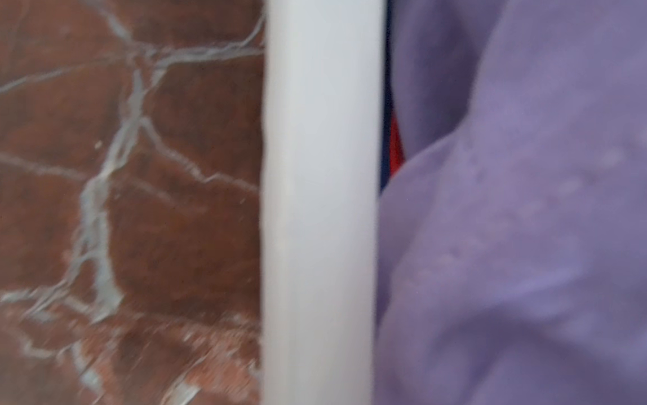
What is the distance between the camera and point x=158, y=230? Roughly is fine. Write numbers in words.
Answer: thirteen centimetres
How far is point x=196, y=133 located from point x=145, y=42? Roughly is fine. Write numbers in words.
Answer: three centimetres
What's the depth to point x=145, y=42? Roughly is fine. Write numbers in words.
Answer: thirteen centimetres
